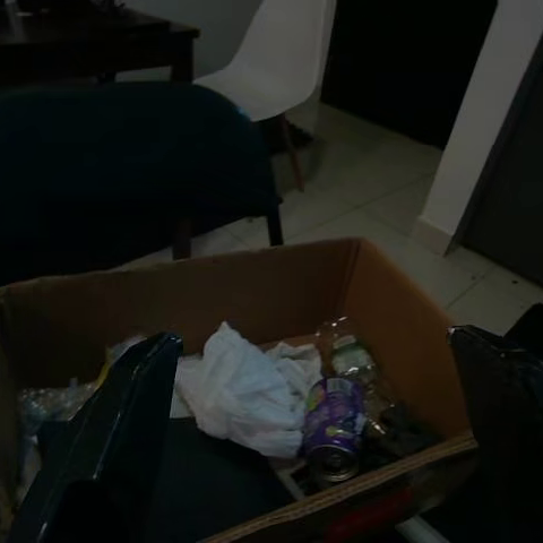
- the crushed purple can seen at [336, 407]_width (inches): 2.4
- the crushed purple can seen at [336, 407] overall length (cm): 11.3
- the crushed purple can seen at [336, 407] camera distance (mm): 516
